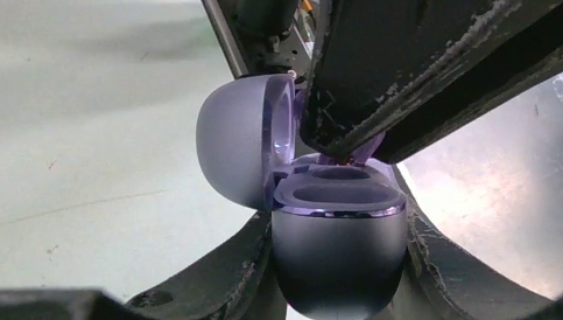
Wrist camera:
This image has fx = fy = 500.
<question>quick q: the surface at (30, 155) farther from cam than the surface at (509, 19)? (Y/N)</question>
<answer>Y.</answer>
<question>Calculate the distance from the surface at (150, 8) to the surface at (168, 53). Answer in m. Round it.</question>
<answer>They're about 0.06 meters apart.</answer>
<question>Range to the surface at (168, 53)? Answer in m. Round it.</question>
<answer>It's about 0.51 meters away.</answer>
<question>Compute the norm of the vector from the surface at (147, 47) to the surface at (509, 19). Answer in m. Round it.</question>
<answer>Looks like 0.48 meters.</answer>
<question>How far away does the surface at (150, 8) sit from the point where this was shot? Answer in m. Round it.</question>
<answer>Around 0.54 meters.</answer>
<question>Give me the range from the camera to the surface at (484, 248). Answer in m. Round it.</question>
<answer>It's roughly 0.47 meters from the lens.</answer>
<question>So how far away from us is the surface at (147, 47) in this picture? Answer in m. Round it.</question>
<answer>That's 0.51 meters.</answer>
